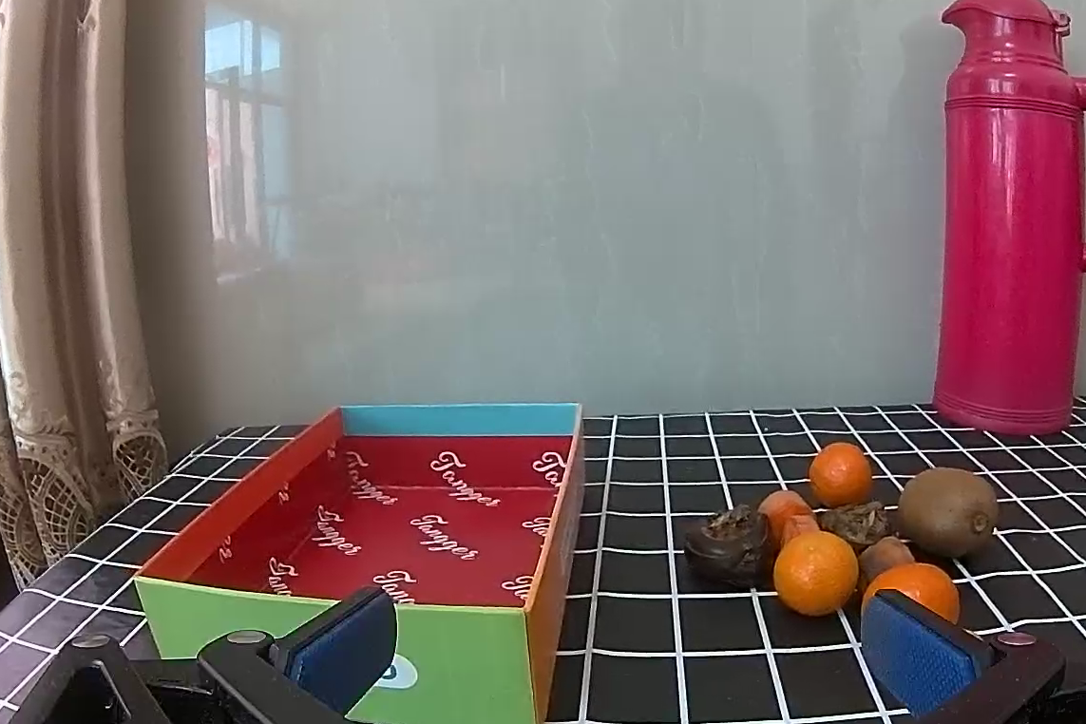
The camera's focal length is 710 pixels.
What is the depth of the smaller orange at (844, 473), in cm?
44.4
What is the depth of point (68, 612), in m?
0.298
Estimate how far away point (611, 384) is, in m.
0.666
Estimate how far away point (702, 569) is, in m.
0.361
